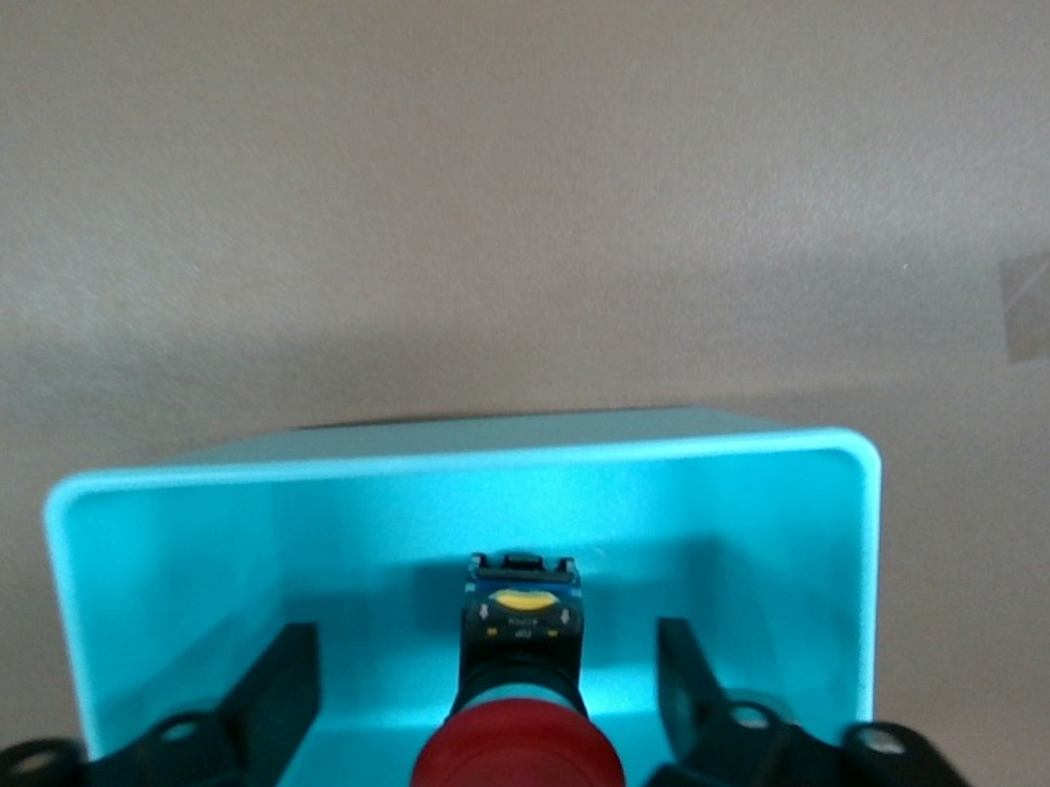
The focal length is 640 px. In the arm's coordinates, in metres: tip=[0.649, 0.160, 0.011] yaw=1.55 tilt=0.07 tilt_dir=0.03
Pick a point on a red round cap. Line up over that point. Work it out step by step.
Red round cap: at (517, 759)
Going straight down, the gripper lands at: (493, 607)
Offset right in the image ~ 0.009 m
Offset up in the image ~ 0.016 m (as if seen from straight overhead; perspective puts the point's pixel below the landing spot)
Image right, in the arm's axes = (cos(yaw), sin(yaw)) = (cos(1.55), sin(1.55)) = (0.021, 1.000)
Image up, in the arm's axes = (-sin(yaw), cos(yaw)) = (-1.000, 0.021)
Move = offset right * image right + offset up * image up = 0.009 * (0.021, 1.000) + 0.016 * (-1.000, 0.021) = (-0.016, 0.009) m
Goal = tip + move = (0.649, 0.160) + (-0.016, 0.009) = (0.633, 0.169) m
Length of the move = sqrt((-0.016)**2 + 0.009**2) = 0.018 m
Lined up to begin with (within 0.02 m)? 0.018 < 0.02, so yes
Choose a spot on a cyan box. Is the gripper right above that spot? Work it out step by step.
Cyan box: at (821, 525)
Going straight down, the gripper lands at: (493, 607)
Offset right in the image ~ 0.068 m
Offset up in the image ~ 0.041 m
Image right, in the arm's axes = (cos(yaw), sin(yaw)) = (cos(1.55), sin(1.55)) = (0.021, 1.000)
Image up, in the arm's axes = (-sin(yaw), cos(yaw)) = (-1.000, 0.021)
Move = offset right * image right + offset up * image up = 0.068 * (0.021, 1.000) + 0.041 * (-1.000, 0.021) = (-0.040, 0.069) m
Goal = tip + move = (0.649, 0.160) + (-0.040, 0.069) = (0.609, 0.229) m
Length of the move = sqrt((-0.040)**2 + 0.069**2) = 0.080 m
Lined up (within 0.02 m)? 0.080 >= 0.02, so no
